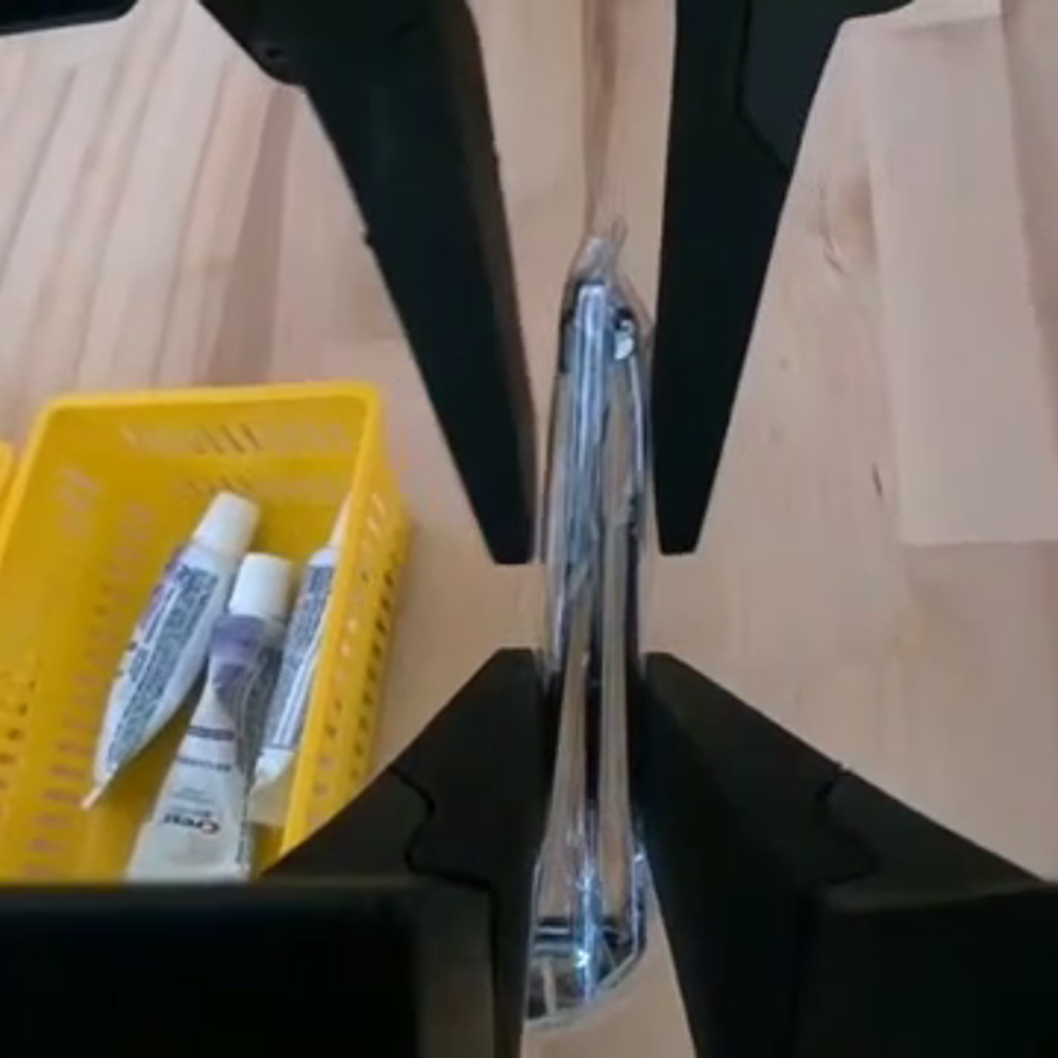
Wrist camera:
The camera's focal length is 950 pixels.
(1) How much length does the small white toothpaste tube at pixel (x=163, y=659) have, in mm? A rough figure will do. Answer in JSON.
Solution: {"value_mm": 89}
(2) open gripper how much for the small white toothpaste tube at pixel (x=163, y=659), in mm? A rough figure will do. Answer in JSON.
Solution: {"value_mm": 21}
